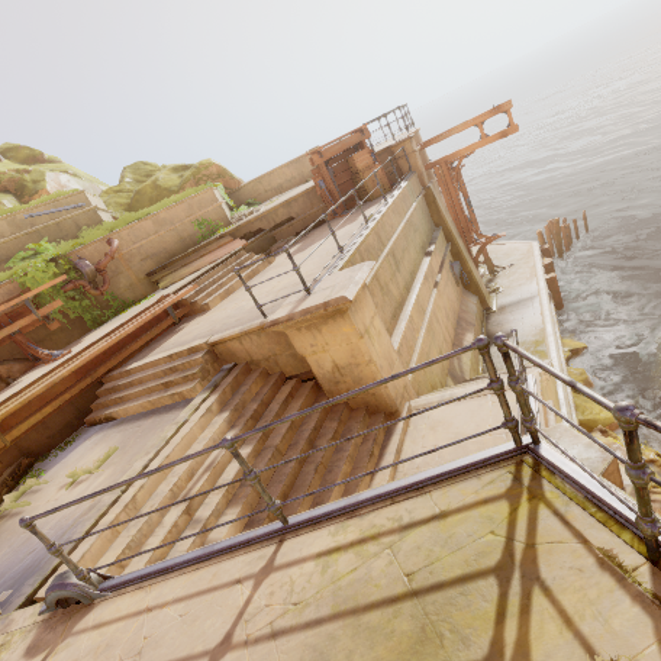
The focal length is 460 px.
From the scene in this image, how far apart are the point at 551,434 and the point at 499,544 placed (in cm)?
105

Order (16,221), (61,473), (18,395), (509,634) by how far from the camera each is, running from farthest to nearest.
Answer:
(16,221)
(18,395)
(61,473)
(509,634)

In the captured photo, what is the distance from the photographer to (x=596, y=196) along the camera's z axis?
104ft

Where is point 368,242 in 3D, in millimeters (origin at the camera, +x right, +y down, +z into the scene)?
(902, -1952, 10697)

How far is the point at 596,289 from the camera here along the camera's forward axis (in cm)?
2062

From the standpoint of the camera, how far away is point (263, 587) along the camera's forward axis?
3.42m

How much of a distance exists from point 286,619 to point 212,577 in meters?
1.01

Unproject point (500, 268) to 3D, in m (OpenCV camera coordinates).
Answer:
(7.92, -2.80, 21.26)

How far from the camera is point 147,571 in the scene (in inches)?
165

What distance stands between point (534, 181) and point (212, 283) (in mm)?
39343

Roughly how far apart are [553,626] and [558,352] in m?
12.6

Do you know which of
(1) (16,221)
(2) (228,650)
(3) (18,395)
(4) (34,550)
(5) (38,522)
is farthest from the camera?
(1) (16,221)

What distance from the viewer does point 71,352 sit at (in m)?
10.8

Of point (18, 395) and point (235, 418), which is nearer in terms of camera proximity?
point (235, 418)

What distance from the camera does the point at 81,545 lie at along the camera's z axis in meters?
5.50

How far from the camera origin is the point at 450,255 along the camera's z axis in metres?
17.3

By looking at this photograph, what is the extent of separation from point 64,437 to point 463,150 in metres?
15.2

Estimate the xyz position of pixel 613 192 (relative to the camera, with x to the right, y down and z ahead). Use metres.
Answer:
(19.11, -9.24, 30.81)

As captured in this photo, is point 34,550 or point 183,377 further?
point 183,377

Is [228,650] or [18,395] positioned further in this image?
[18,395]

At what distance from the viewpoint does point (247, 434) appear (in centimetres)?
352

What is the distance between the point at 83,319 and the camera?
12.9 meters

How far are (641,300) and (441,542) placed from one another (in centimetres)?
1943
